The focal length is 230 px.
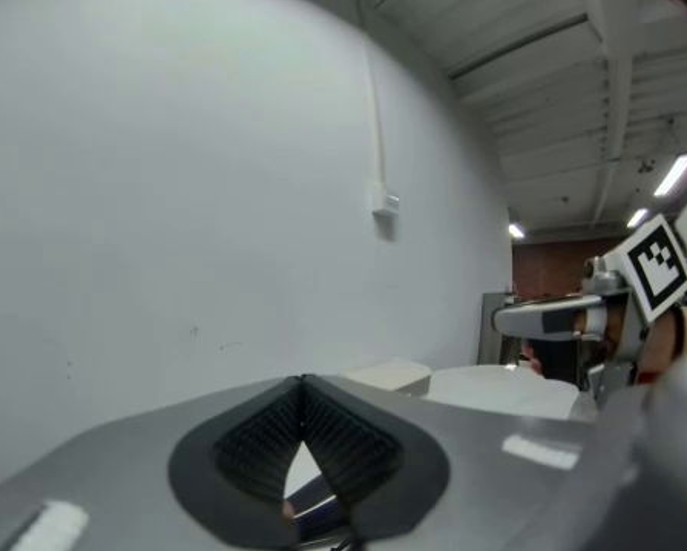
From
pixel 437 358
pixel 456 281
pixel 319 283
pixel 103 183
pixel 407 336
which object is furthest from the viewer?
pixel 456 281

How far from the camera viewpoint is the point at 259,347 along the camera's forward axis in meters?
0.458

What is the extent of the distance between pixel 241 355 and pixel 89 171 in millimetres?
470

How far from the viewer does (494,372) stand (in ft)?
2.684

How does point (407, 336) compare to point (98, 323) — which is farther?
point (407, 336)

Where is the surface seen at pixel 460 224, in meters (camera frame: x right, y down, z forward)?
(0.604, -0.250, 1.150)

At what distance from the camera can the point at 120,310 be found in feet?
0.916

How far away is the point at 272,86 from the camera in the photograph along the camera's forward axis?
47.8 cm

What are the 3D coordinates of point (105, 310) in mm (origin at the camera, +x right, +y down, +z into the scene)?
(-396, 67, 261)

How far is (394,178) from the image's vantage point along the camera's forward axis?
785 millimetres

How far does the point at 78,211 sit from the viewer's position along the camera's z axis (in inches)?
8.86

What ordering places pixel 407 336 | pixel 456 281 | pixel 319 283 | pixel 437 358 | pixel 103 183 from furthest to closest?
1. pixel 456 281
2. pixel 437 358
3. pixel 407 336
4. pixel 319 283
5. pixel 103 183

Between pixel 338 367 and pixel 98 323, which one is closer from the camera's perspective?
pixel 98 323

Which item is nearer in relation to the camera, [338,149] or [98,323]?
[98,323]

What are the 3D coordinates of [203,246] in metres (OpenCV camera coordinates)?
(-0.264, -0.055, 0.382)

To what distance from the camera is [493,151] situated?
1.865 m

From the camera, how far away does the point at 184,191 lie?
355 mm

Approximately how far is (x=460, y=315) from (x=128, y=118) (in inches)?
55.34

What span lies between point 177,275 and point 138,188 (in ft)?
0.598

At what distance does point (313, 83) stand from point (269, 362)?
0.782m

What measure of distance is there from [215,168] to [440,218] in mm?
919

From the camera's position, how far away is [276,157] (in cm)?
48.8

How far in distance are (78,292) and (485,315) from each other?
5.662 feet
